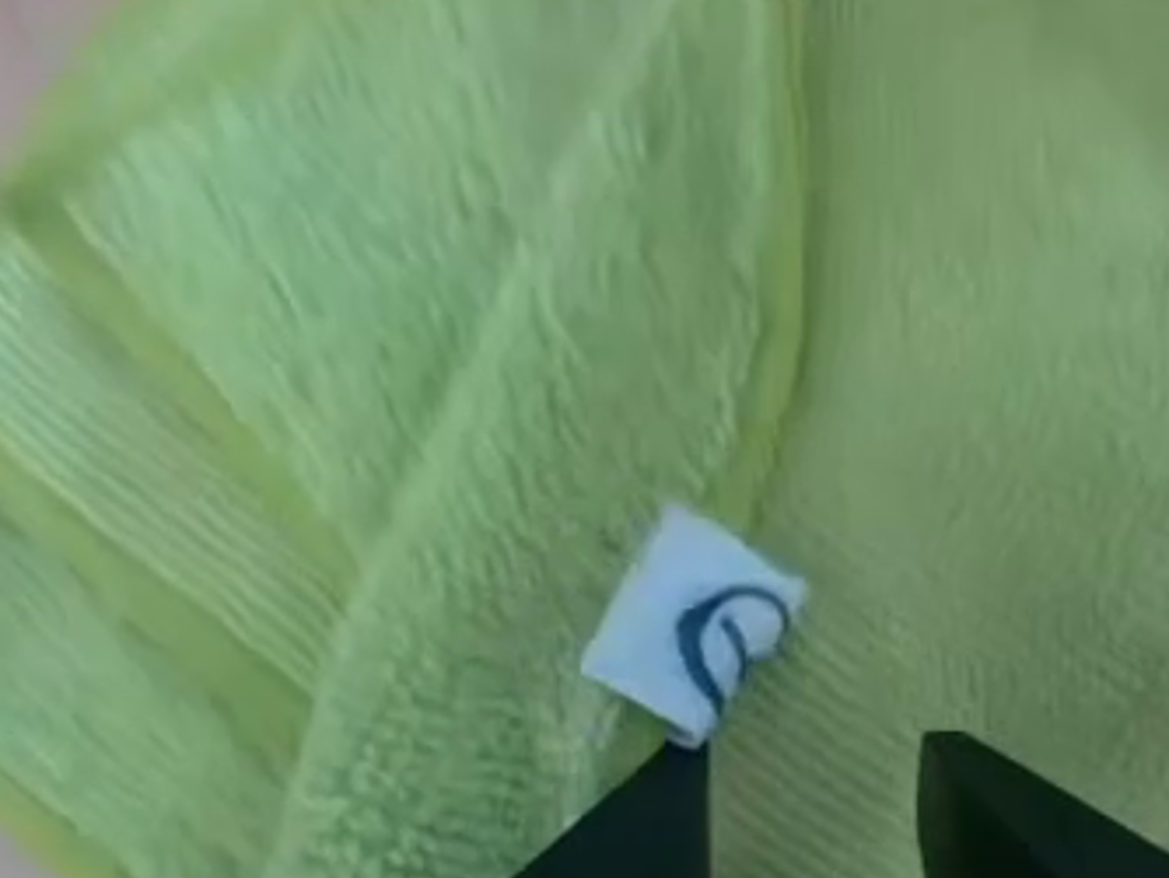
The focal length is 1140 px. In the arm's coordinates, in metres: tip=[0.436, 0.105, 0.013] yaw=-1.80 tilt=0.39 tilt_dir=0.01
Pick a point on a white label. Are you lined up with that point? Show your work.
White label: at (701, 634)
Going straight down, the gripper lands at: (809, 768)
Offset right in the image ≈ -0.012 m
Offset up in the image ≈ 0.015 m
Image right, in the arm's axes = (cos(yaw), sin(yaw)) = (cos(-1.80), sin(-1.80)) = (-0.227, -0.974)
Image up, in the arm's axes = (-sin(yaw), cos(yaw)) = (0.974, -0.227)
Move = offset right × image right + offset up × image up = -0.012 × (-0.227, -0.974) + 0.015 × (0.974, -0.227) = (0.017, 0.008) m
Goal = tip + move = (0.436, 0.105) + (0.017, 0.008) = (0.453, 0.113) m
Distance to move = √(0.017² + 0.008²) = 0.019 m
Lined up (within 0.02 m)? 0.019 < 0.02, so yes
